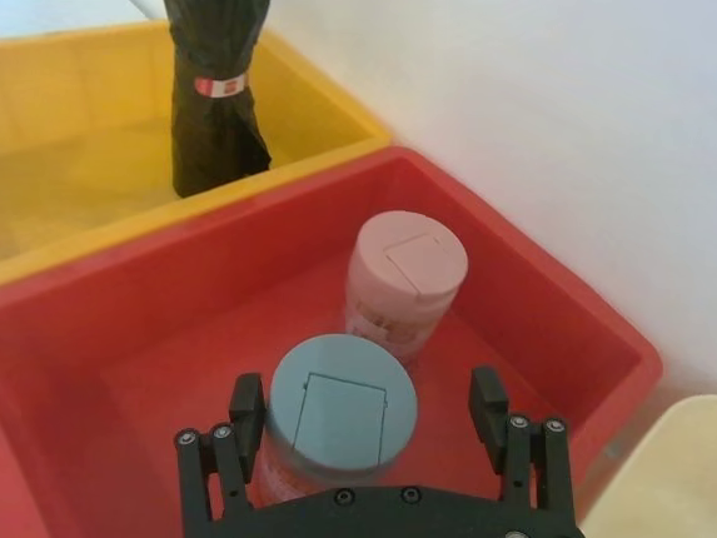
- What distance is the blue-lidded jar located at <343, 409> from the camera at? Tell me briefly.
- The camera is separated from the blue-lidded jar located at <343, 409> by 14.5 cm.
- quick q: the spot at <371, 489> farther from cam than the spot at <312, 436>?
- no
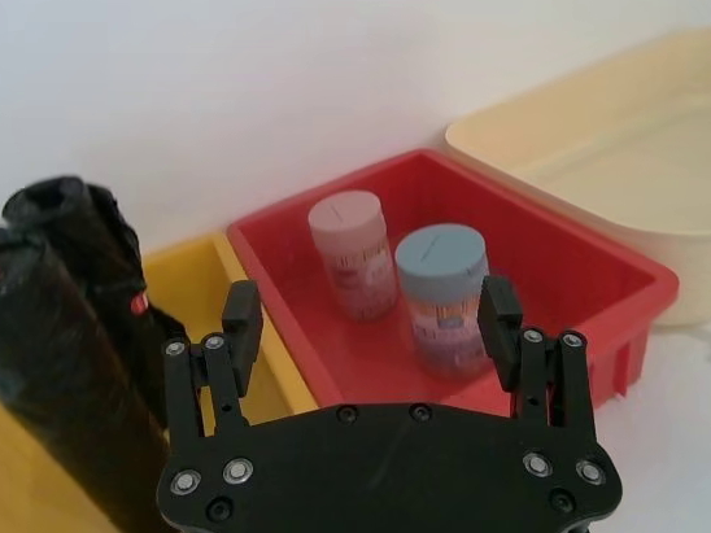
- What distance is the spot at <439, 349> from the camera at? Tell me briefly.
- The camera is separated from the spot at <439, 349> by 31.3 cm.
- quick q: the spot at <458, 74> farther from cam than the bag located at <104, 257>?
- yes
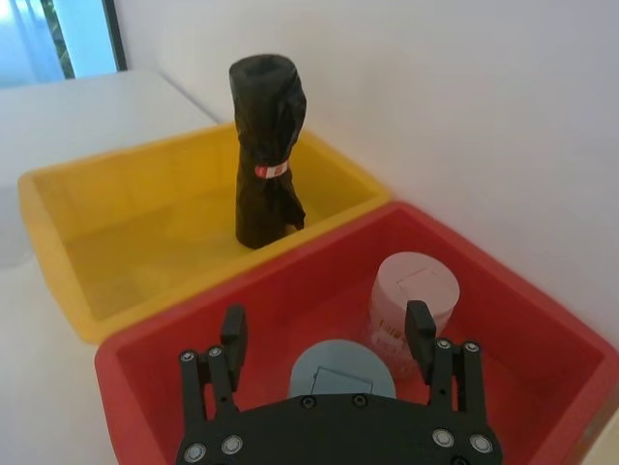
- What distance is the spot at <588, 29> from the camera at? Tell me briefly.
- The camera is separated from the spot at <588, 29> by 18.7 cm.
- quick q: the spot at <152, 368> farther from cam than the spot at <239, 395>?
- no
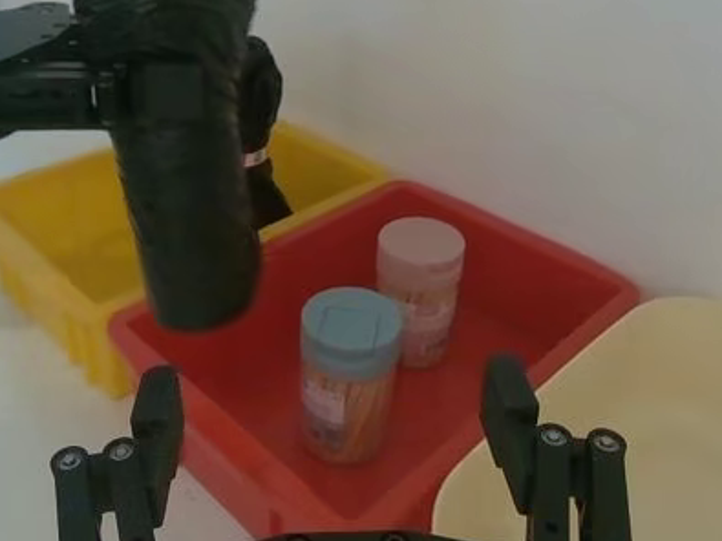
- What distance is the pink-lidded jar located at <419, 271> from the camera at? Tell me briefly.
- The camera is separated from the pink-lidded jar located at <419, 271> by 39.6 cm.
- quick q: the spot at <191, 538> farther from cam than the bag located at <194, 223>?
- yes
